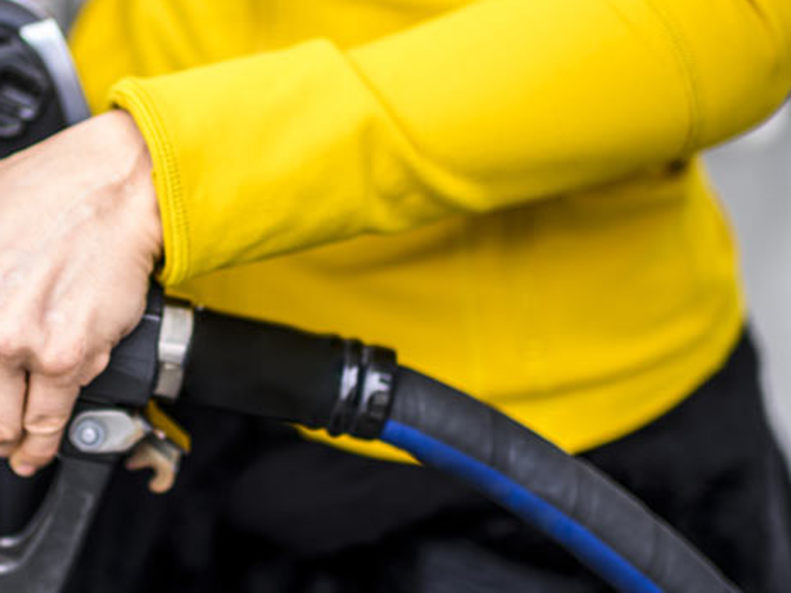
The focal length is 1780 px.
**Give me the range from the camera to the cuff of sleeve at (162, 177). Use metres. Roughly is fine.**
0.72 metres

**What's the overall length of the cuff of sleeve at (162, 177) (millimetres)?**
84 millimetres

